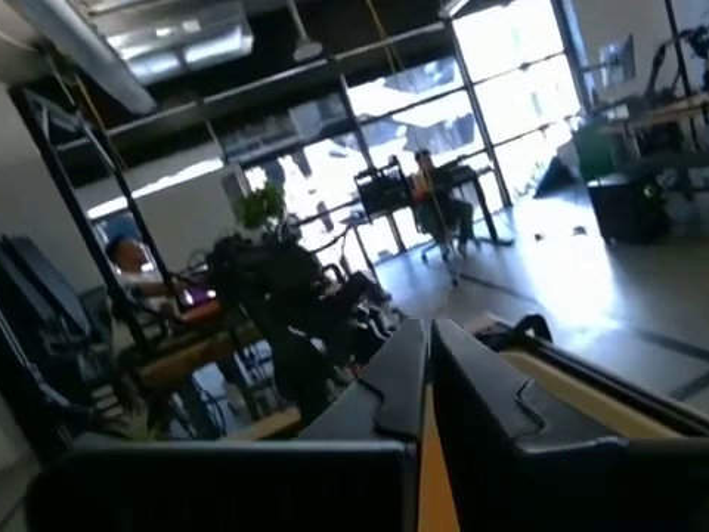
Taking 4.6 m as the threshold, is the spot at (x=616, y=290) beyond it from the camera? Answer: no
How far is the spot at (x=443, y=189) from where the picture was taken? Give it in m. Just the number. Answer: 5.3
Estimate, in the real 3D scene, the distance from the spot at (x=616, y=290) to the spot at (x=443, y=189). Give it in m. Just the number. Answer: 2.5
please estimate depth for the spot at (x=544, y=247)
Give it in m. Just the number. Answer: 4.6
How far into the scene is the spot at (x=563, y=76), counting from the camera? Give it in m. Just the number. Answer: 5.1
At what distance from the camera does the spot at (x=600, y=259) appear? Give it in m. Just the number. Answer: 3.7
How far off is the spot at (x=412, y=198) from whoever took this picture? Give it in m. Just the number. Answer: 5.2
